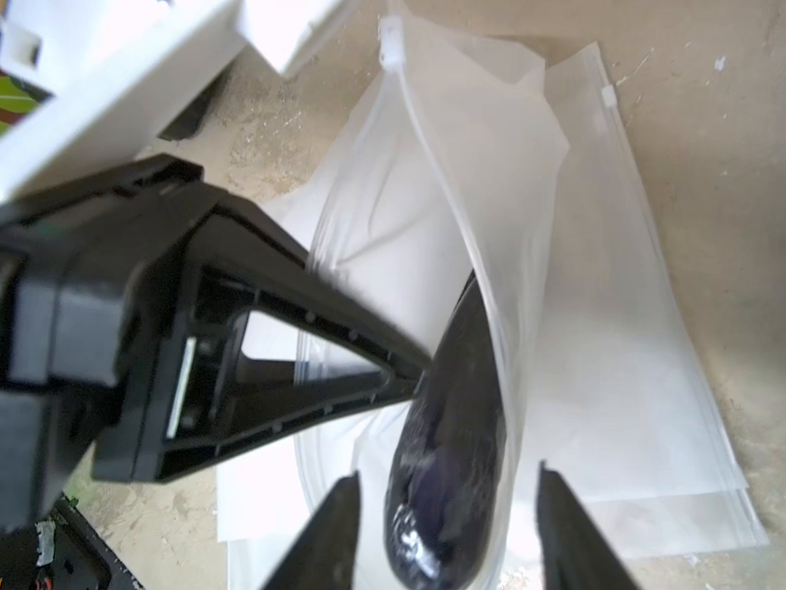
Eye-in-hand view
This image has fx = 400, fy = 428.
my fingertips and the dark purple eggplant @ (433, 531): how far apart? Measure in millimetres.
17 mm

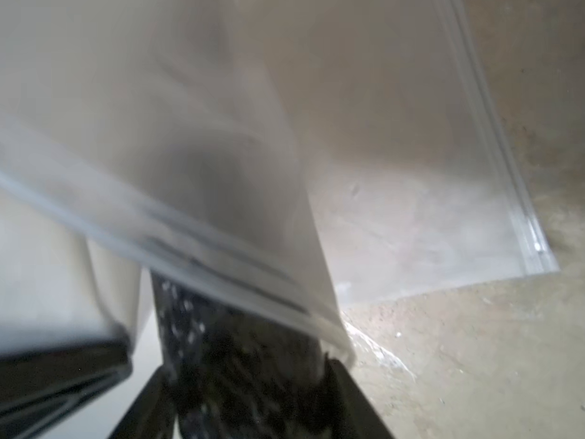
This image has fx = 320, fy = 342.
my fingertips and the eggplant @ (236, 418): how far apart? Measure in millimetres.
22 mm

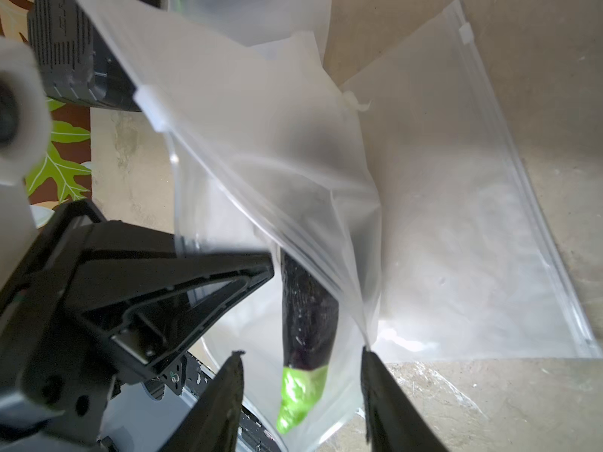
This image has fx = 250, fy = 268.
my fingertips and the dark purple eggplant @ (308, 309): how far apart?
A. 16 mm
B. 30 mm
B

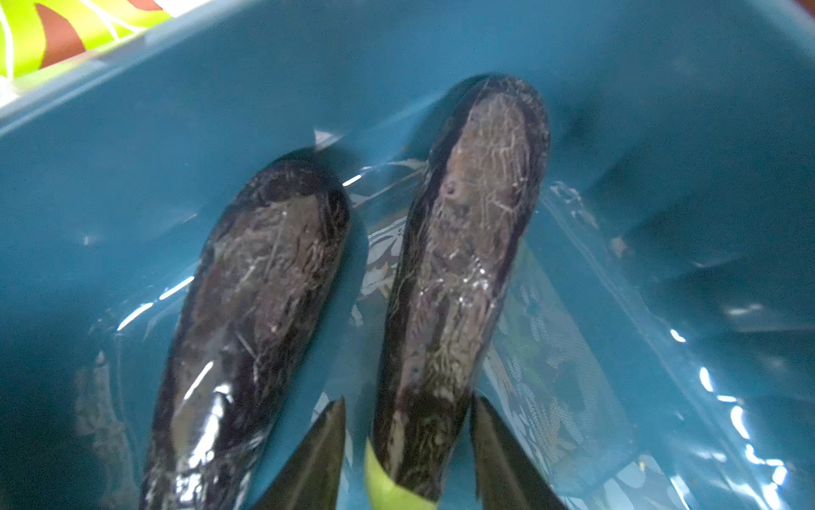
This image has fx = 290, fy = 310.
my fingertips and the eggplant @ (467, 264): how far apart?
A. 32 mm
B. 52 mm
B

